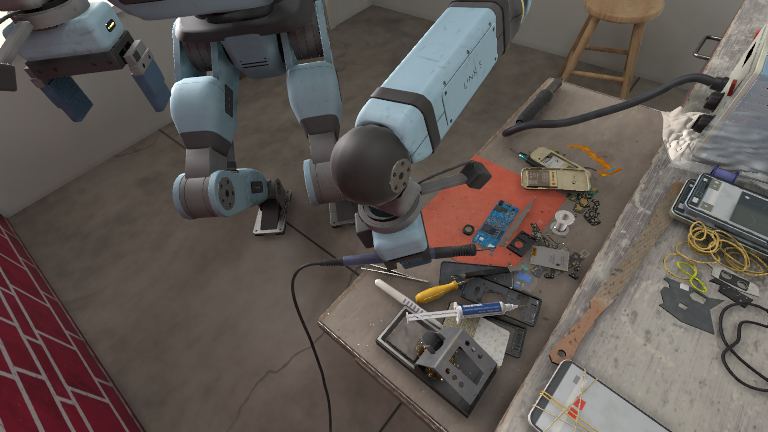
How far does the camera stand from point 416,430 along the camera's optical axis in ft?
3.342

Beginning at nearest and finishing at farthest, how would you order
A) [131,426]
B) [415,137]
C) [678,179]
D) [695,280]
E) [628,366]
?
[415,137] → [628,366] → [695,280] → [678,179] → [131,426]

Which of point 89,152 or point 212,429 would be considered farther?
point 89,152

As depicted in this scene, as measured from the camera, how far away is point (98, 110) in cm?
175.4

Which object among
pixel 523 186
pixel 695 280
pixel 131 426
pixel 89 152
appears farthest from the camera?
pixel 89 152

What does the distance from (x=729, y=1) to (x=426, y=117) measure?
199.2cm

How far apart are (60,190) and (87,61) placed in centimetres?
182.3

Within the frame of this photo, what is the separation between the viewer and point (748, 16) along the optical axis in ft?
2.485

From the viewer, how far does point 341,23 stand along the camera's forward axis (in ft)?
8.579

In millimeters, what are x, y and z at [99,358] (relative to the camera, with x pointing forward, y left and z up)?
(1226, 936, -469)

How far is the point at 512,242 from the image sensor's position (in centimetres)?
58.9

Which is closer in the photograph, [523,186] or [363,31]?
[523,186]

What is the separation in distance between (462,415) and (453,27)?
442mm

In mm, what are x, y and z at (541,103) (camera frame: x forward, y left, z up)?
(768, -324, 232)

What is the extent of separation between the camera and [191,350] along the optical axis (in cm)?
121.6

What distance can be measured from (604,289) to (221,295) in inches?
49.33

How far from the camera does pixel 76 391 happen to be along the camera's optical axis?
0.932 meters

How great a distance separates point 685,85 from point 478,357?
2077mm

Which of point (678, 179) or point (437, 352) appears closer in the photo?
point (437, 352)

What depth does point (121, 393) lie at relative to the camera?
114.9 centimetres

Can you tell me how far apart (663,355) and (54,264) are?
76.67 inches

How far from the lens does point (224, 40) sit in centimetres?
97.7

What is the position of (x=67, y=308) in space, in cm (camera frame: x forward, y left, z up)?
(135.6, 115.1, -33.6)
